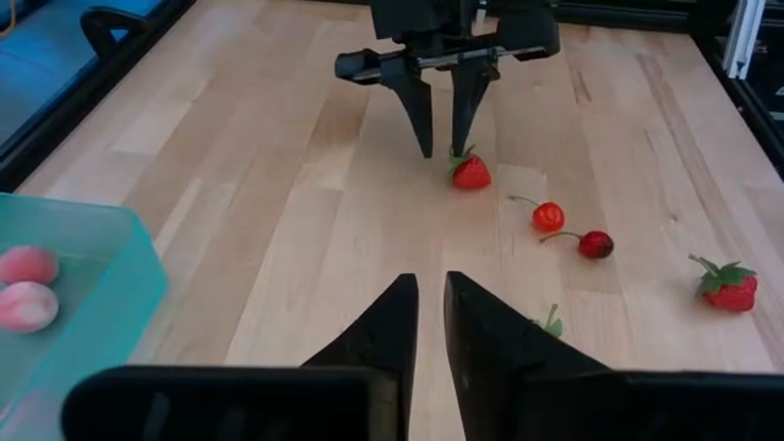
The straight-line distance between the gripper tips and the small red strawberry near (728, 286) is 12 inches.
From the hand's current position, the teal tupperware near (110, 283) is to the left.
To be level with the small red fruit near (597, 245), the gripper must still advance 8 inches.
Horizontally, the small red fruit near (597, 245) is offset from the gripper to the right.
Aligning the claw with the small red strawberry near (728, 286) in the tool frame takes 9 inches to the right and 3 inches down.
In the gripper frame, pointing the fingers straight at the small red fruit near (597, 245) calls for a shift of 6 inches to the right and 3 inches down.
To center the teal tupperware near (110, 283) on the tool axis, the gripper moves 7 inches to the left and 2 inches down.
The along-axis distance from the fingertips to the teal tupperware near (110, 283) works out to 4 inches.
